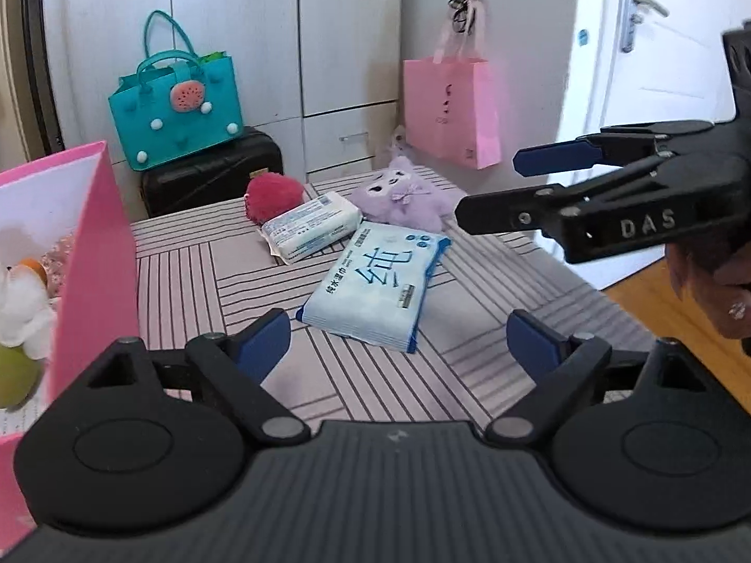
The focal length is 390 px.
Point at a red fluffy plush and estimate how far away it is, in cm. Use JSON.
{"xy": [271, 194], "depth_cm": 35.8}
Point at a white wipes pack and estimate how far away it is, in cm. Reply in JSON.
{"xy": [371, 298], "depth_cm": 26.9}
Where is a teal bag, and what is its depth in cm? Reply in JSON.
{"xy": [172, 111], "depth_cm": 73.2}
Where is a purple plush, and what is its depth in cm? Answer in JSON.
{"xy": [399, 199], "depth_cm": 35.4}
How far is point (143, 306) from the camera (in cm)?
26.0
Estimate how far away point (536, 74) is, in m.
0.77
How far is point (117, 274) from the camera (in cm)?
22.0
